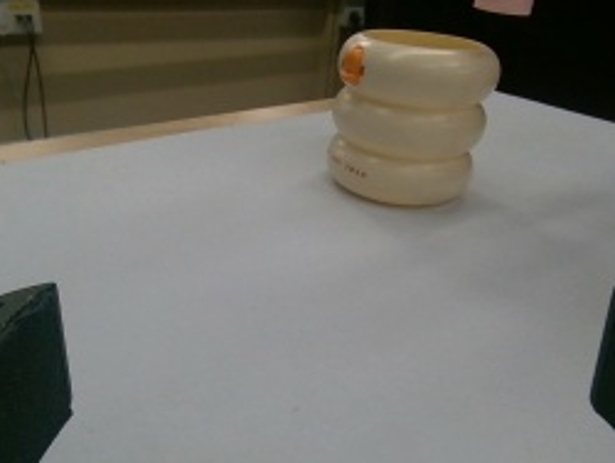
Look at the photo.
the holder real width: 3.9 in
